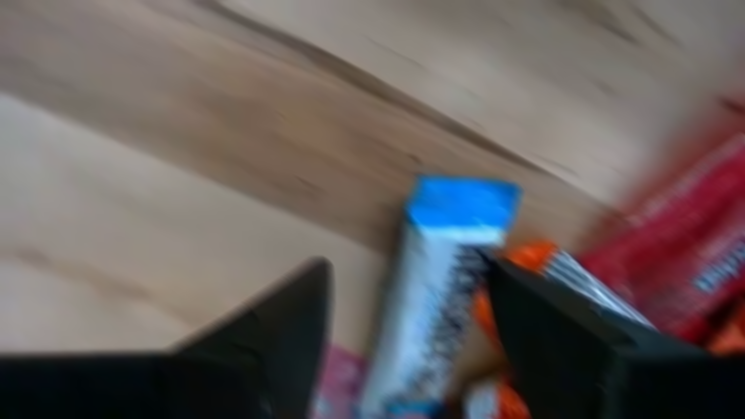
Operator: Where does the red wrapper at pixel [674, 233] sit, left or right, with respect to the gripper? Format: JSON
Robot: {"value": "right"}
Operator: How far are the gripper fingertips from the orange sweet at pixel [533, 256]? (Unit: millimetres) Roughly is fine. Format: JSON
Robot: {"value_mm": 36}
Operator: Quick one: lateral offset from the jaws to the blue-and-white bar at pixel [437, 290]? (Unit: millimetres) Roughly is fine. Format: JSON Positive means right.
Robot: {"right_mm": 5}
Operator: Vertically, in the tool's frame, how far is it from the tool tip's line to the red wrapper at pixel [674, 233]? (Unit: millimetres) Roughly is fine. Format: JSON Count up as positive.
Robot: {"up_mm": 10}
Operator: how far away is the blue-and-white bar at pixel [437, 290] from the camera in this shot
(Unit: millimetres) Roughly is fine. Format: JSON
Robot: {"value_mm": 105}
